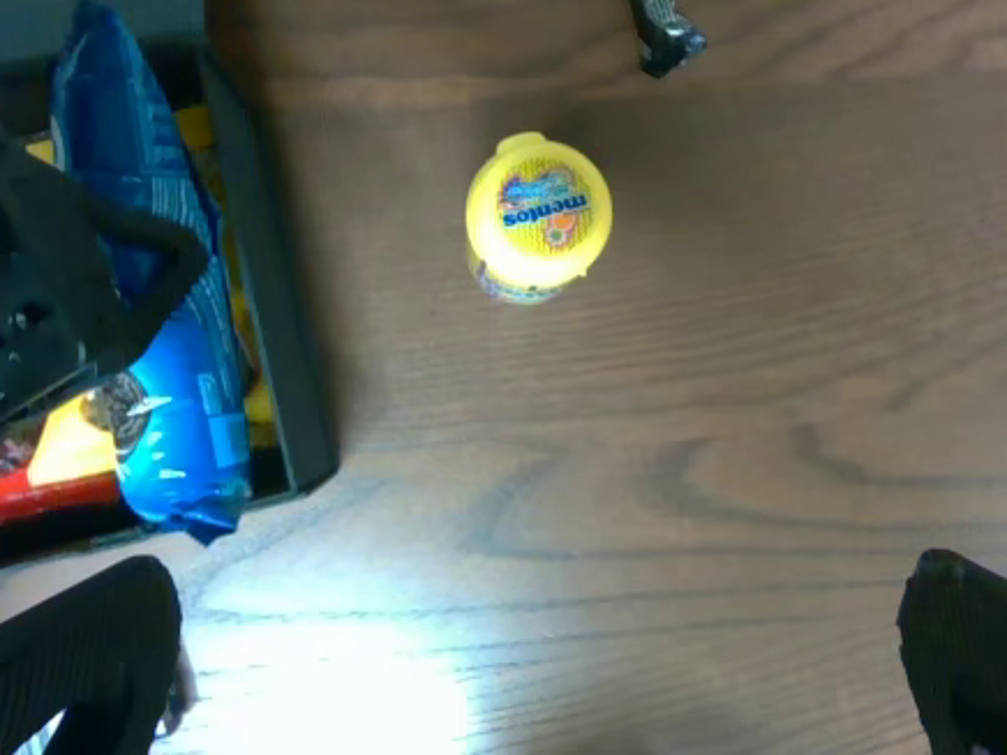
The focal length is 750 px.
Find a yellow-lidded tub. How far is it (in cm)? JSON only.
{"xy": [536, 192], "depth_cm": 28.4}
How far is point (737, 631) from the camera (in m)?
0.370
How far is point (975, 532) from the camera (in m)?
0.386
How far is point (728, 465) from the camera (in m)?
0.376
